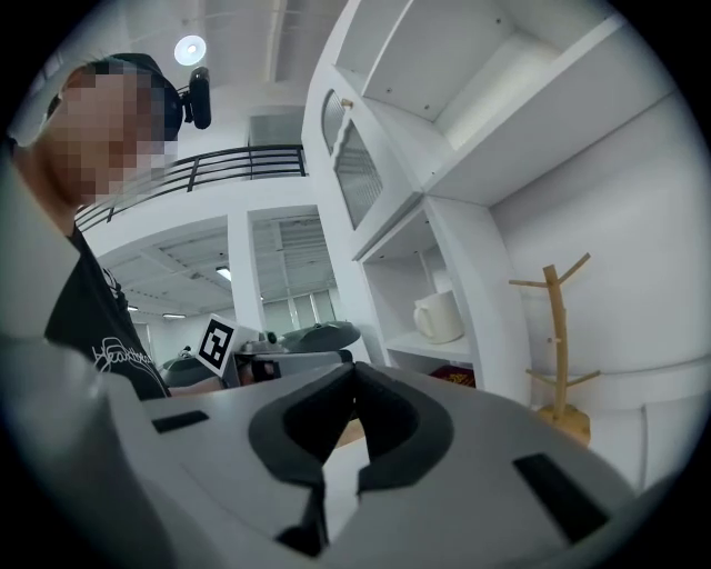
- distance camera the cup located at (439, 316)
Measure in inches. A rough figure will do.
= 11
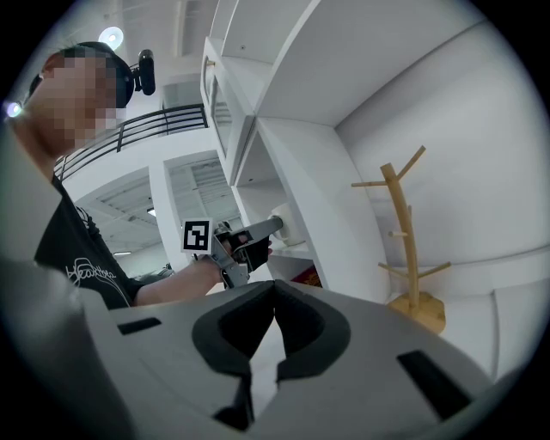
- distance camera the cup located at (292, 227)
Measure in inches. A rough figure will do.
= 11
